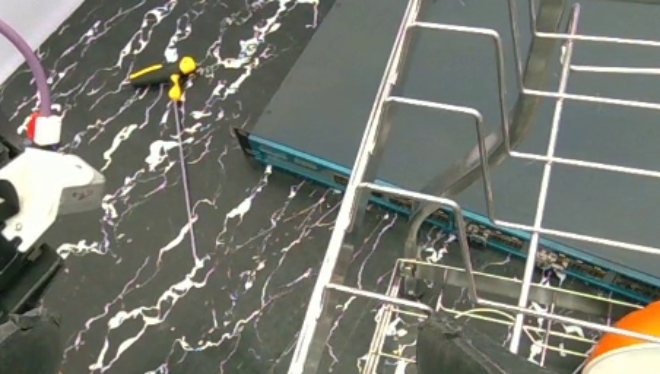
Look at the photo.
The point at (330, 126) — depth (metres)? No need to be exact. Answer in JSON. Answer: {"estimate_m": 0.62}
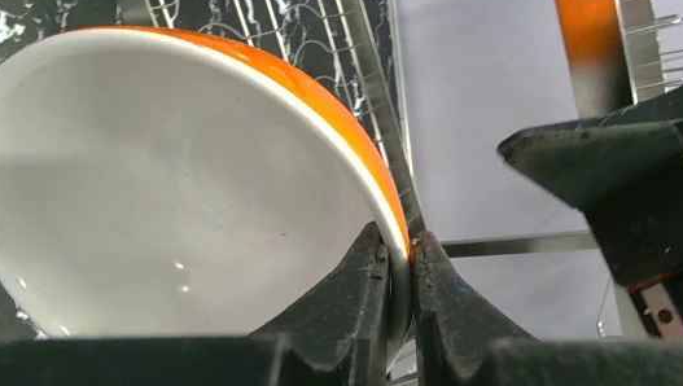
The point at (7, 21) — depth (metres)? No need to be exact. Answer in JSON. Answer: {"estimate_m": 0.40}
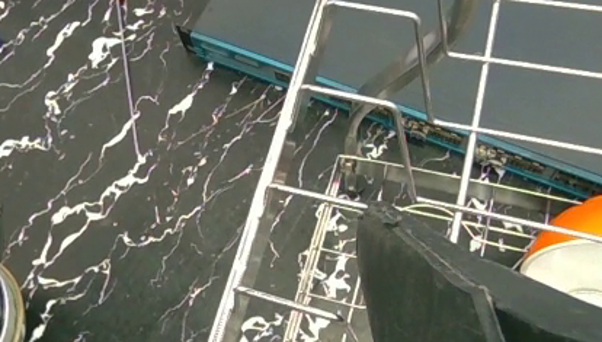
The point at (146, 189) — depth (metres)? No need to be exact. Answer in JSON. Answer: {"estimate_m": 0.60}
